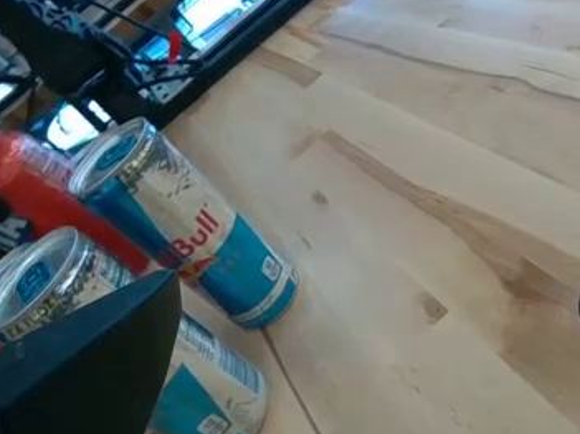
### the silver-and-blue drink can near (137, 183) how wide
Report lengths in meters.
0.048 m

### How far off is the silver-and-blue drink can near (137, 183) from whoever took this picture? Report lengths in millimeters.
256 mm

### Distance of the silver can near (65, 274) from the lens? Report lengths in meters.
0.209 m

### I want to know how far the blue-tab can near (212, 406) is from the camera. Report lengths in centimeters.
25.8 cm

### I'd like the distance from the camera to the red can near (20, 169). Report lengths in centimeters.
30.0 cm

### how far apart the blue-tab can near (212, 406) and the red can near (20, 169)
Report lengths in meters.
0.171 m

